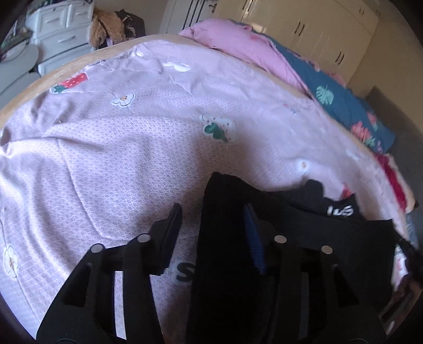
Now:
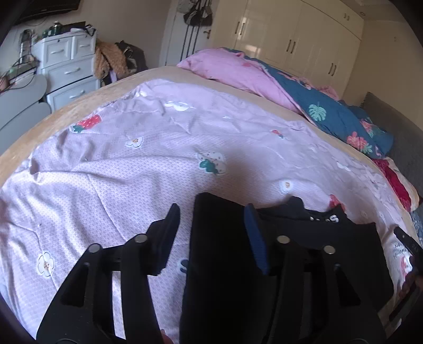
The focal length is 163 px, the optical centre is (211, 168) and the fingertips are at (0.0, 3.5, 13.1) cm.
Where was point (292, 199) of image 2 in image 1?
[309, 183]
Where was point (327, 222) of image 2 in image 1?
[339, 215]
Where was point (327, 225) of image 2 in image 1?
[338, 219]
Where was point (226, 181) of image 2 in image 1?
[238, 152]
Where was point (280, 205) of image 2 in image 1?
[296, 188]
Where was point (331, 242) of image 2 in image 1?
[338, 239]
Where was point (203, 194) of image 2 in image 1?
[213, 176]
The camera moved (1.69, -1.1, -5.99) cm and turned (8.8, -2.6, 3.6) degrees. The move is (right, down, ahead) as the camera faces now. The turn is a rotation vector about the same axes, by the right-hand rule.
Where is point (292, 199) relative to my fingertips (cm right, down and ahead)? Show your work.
Match in image 1: (309, 183)
Lens distortion: too large to triangulate
Depth ~ 24.7 cm
Right of the camera ~ 13.6 cm
Down from the camera ~ 5.2 cm
From the fingertips = (right, down, depth) - fingertips = (13.6, 5.2, 24.7) - (0.0, 3.5, 13.1) = (13.6, 1.7, 11.6) cm
Between the fingers? no
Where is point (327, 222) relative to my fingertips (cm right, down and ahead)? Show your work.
Match in image 1: (339, 215)
Lens distortion: too large to triangulate
Depth ~ 23.1 cm
Right of the camera ~ 21.4 cm
Down from the camera ~ 9.9 cm
From the fingertips = (right, down, depth) - fingertips = (21.4, 9.9, 23.1) - (0.0, 3.5, 13.1) = (21.4, 6.4, 10.0) cm
Between the fingers? no
